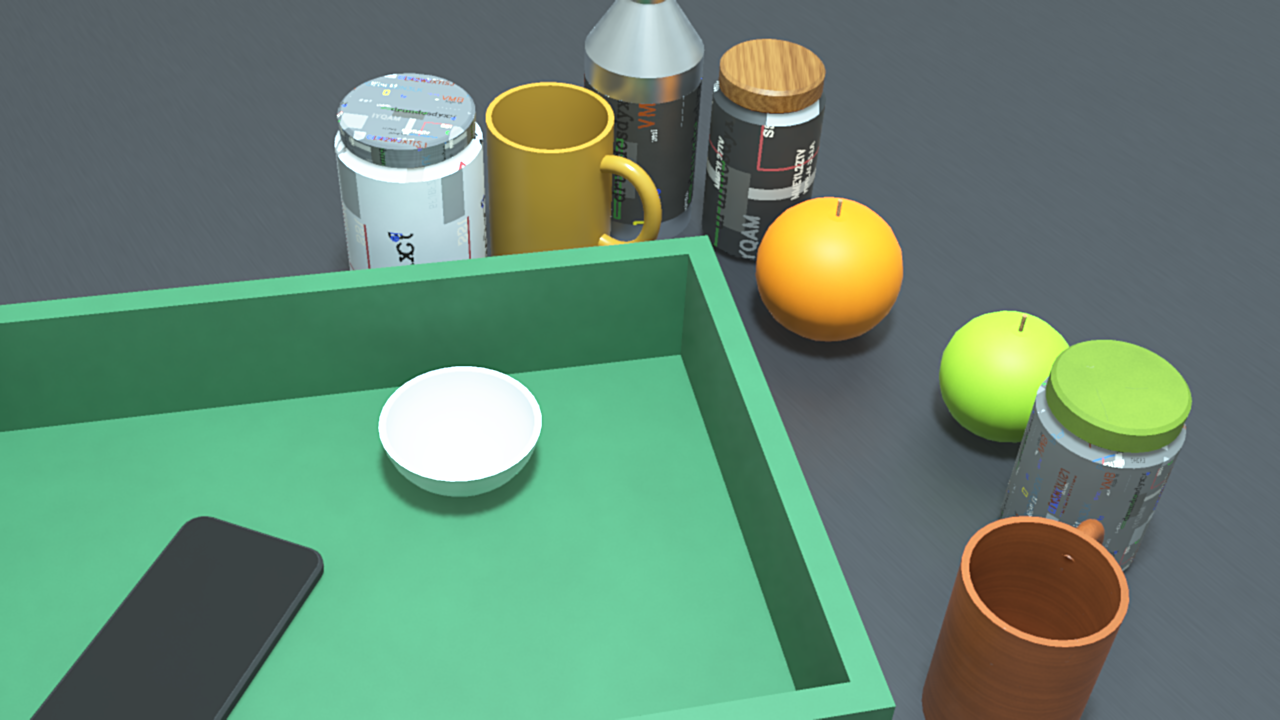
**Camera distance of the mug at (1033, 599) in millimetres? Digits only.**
633

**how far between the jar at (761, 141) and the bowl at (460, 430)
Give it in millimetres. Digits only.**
236

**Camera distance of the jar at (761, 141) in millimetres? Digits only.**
810

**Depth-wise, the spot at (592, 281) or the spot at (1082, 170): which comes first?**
spot at (592, 281)

